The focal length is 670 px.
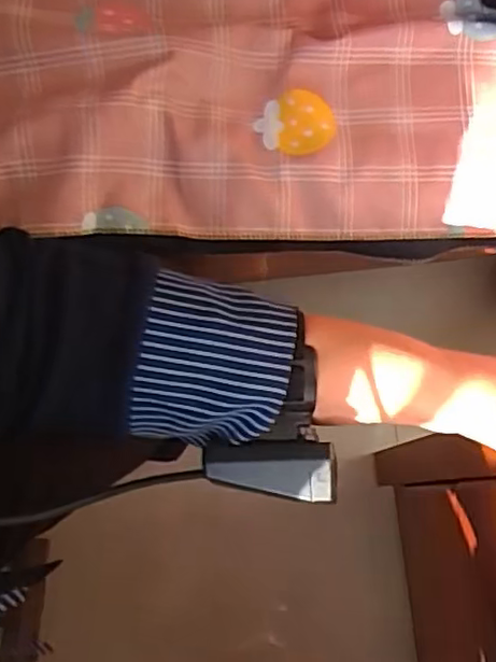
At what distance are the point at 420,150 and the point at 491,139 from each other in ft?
0.148

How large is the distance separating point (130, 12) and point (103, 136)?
93mm

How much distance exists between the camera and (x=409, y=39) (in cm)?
41.8

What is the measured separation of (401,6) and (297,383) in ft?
0.904

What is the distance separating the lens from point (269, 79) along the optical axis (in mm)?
421

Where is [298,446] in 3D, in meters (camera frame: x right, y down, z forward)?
(0.027, 0.059, 0.350)

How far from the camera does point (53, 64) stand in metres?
0.404

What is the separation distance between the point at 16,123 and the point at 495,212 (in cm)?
29.9

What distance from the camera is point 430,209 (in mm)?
417

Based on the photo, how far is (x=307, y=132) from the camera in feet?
1.358

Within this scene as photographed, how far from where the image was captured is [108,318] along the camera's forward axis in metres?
0.340

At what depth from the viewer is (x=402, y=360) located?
33.5 cm

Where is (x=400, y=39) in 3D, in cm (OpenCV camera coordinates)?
(9.8, -18.6, 41.8)

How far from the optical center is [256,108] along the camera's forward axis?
1.378ft

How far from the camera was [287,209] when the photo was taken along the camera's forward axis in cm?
41.3

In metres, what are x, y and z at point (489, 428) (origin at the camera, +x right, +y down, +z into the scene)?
(0.127, 0.050, 0.350)

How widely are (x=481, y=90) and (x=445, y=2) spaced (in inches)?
2.72
